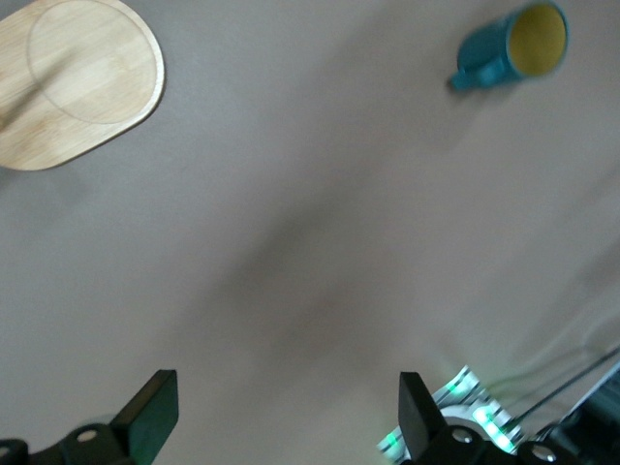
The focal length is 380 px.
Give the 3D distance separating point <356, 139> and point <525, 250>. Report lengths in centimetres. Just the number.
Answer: 32.9
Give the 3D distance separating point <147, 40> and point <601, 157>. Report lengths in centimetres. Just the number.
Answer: 65.4
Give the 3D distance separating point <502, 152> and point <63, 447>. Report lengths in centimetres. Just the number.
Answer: 57.8
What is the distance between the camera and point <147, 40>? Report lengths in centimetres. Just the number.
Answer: 39.1
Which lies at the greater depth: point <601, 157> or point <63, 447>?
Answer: point <601, 157>
